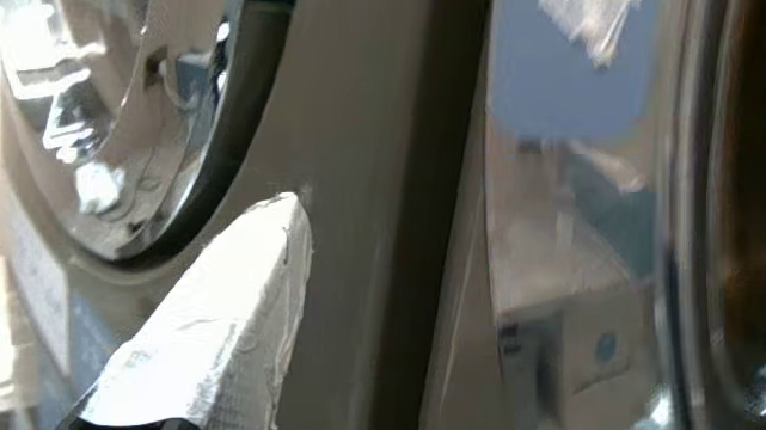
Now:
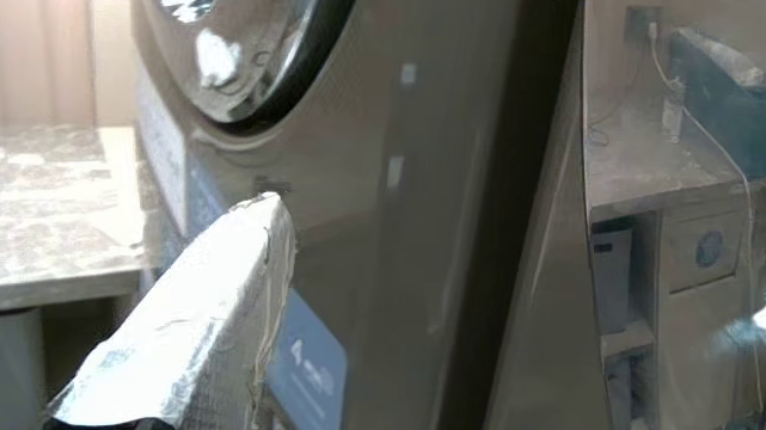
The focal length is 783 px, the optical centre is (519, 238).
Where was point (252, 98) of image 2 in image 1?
[143, 233]
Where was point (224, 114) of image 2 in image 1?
[111, 251]
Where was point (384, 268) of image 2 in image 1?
[288, 395]
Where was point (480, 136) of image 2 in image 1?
[378, 263]
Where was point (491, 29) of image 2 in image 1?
[383, 165]
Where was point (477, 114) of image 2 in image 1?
[374, 243]
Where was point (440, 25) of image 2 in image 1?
[335, 164]
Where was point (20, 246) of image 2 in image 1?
out of view
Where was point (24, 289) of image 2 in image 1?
out of view
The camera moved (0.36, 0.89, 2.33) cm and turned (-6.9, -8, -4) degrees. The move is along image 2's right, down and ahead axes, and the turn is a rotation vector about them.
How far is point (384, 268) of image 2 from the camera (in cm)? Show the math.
In image 1: (288, 395)
Lens distortion: small
Without the rotation = (288, 395) rotated by (6.9, 8, 4) degrees = (399, 283)
Disparity in x = 399 − 384 = 15 px
Pixels from centre = 399 − 519 = -120 px
Depth = (focal length × move right − pixels from centre × move ahead) ÷ disparity = (783 × 0.36 − (-120) × 2.33) ÷ 15 = (281.88 − (-279.6)) ÷ 15 = 561.48 ÷ 15 = 37.4 cm
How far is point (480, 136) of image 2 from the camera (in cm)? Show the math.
In image 1: (378, 263)
Lens distortion: small
Without the rotation = (378, 263) rotated by (6.9, 8, 4) degrees = (490, 163)
Disparity in y = 163 − 136 = 27 px
Pixels from centre = 163 − 238 = -75 px
Depth = (focal length × move down − pixels from centre × move ahead) ÷ disparity = (783 × 0.89 − (-75) × 2.33) ÷ 27 = (696.87 − (-174.75)) ÷ 27 = 871.62 ÷ 27 = 32.3 cm
